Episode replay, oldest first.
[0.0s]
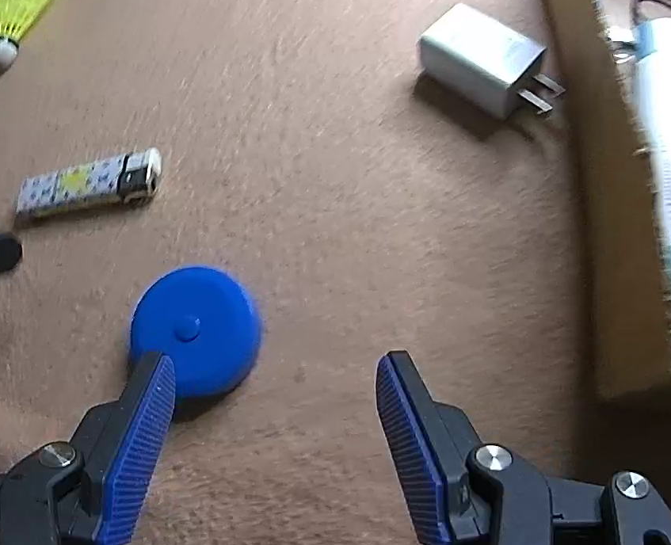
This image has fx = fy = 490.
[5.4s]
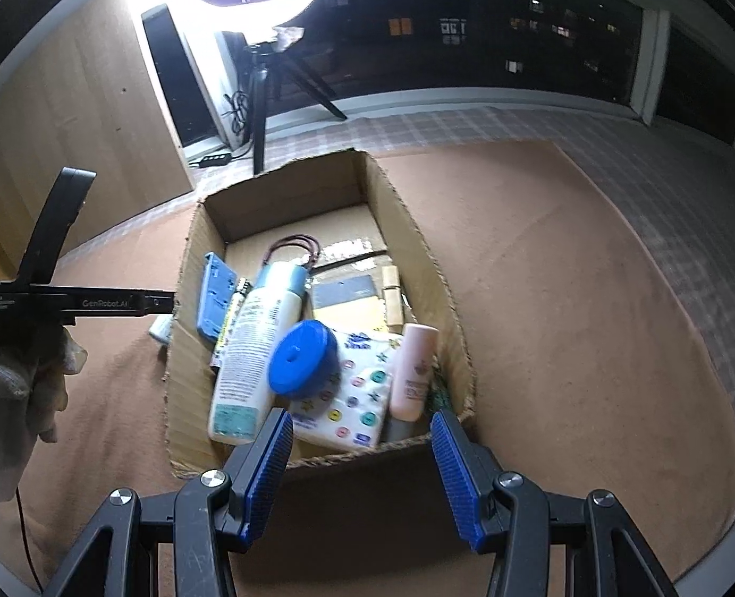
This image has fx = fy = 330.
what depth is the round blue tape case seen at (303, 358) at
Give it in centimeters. 17.7 cm
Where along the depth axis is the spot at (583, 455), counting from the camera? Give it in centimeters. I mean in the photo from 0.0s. 14.7 cm
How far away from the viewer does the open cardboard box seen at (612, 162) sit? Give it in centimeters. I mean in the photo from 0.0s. 13.9 cm
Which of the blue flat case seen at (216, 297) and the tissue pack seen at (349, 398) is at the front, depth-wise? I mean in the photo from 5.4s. the tissue pack
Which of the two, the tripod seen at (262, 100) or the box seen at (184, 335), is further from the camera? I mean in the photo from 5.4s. the tripod
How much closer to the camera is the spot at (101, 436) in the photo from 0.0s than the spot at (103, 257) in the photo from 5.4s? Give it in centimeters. 30.5 cm
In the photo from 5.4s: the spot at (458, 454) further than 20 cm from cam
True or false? false
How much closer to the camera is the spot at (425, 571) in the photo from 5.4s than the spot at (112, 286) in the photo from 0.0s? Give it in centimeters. 5.7 cm
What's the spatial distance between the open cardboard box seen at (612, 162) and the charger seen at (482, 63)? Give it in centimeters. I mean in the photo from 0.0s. 7.1 cm
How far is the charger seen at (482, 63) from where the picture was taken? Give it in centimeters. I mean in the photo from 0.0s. 17.9 cm
